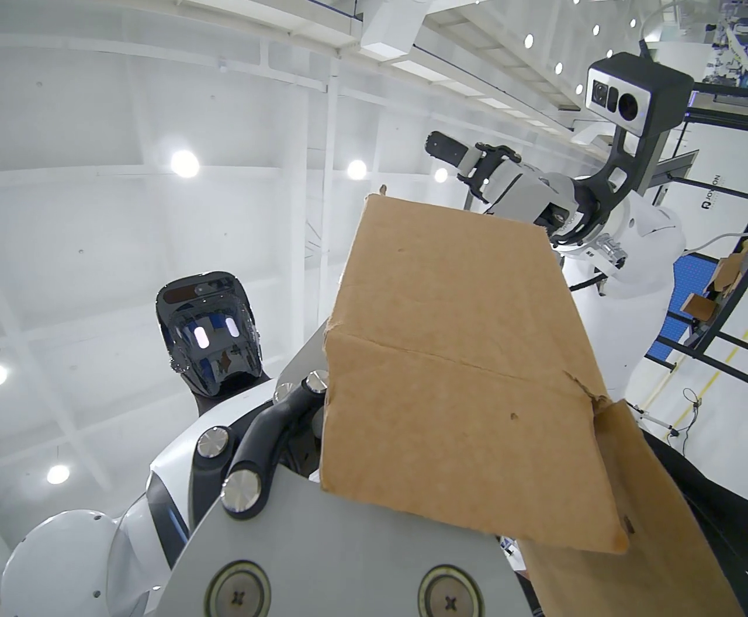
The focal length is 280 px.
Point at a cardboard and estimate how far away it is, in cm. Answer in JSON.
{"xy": [466, 382], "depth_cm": 6.9}
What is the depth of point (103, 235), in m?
2.967
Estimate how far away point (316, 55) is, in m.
3.174
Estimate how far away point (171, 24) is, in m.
2.469
